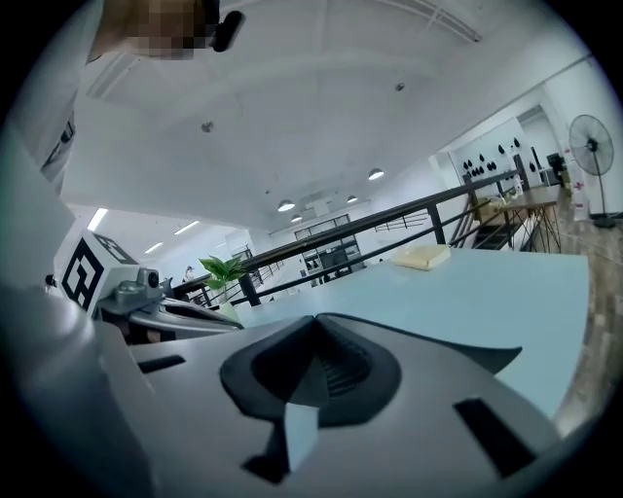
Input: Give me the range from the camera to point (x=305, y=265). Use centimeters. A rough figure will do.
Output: ~743 cm
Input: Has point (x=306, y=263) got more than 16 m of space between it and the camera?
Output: No
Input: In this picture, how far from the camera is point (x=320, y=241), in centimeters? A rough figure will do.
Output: ~85 cm
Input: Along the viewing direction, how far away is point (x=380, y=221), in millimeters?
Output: ~861 mm
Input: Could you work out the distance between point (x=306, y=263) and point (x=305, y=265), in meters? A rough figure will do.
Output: ~0.12 m
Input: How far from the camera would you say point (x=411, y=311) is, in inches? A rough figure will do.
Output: ~12 in
